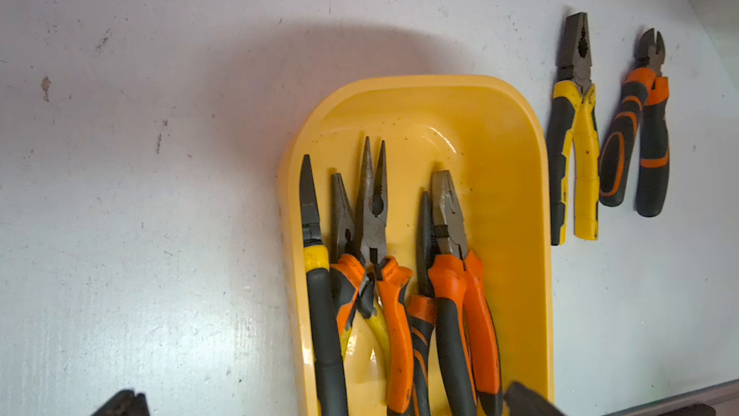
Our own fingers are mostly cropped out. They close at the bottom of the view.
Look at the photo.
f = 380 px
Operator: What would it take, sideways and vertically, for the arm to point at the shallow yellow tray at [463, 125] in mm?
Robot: 97mm to the right, 11mm up
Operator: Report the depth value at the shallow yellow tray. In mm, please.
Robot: approximately 261mm
